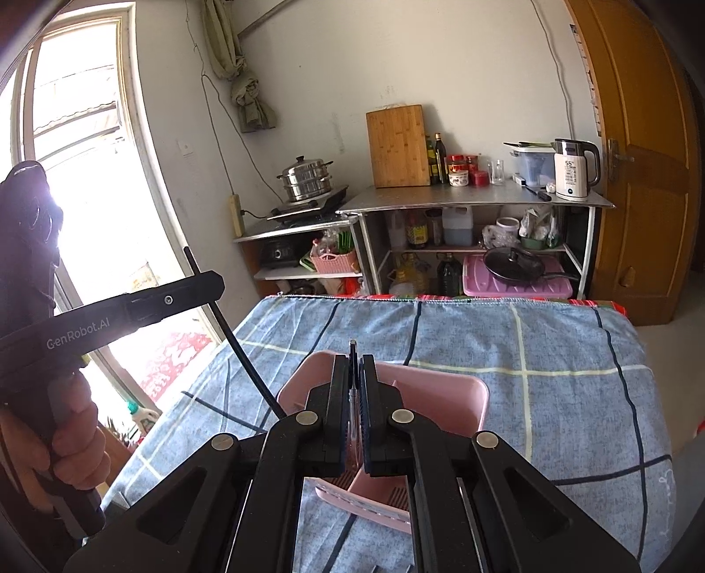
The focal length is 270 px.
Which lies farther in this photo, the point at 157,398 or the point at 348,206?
the point at 157,398

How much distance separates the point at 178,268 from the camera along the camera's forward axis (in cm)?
118.9

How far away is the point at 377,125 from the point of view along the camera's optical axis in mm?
1228

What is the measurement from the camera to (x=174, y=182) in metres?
1.019

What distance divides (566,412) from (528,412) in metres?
0.053

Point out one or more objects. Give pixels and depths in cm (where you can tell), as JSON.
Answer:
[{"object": "thin clear-bodied stick", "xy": [352, 396]}, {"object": "caddy", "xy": [440, 396], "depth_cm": 18.6}]

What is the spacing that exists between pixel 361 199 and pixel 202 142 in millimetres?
910

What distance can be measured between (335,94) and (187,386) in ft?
5.061

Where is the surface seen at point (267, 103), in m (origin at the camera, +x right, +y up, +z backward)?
(-0.524, 1.211, -1.337)

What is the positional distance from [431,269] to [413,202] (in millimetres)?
598

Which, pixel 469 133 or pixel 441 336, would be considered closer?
pixel 441 336

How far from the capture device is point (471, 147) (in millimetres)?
1144

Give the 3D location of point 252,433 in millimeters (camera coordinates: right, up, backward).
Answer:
(-135, -187, -320)

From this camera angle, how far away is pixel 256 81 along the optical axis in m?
1.202

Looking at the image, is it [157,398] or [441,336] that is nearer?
[441,336]

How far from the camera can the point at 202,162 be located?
1.131m

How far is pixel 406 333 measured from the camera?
418mm

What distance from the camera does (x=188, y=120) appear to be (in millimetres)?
987
